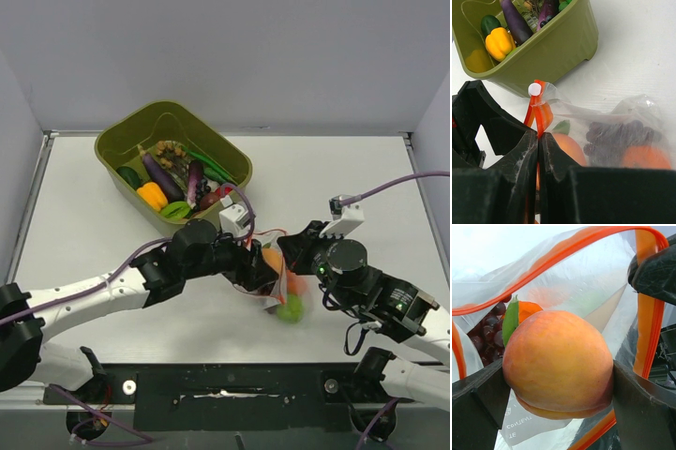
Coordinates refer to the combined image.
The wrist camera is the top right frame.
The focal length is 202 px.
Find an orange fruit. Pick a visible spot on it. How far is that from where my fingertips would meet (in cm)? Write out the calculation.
Where the fingertips would meet: at (538, 135), depth ≈ 14.9 cm
Orange fruit: at (644, 157), depth ≈ 32.5 cm
Forward = object depth - fingertip depth = 32.5 - 14.9 = 17.6 cm
Right of the fingertips ≈ 16.9 cm
Down from the fingertips ≈ 5.8 cm
Distance = √(forward² + right² + down²) = √(17.6² + 16.9² + 5.8²) = 25.1 cm
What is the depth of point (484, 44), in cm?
56.2
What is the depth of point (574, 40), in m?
0.37
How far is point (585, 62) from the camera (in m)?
0.46
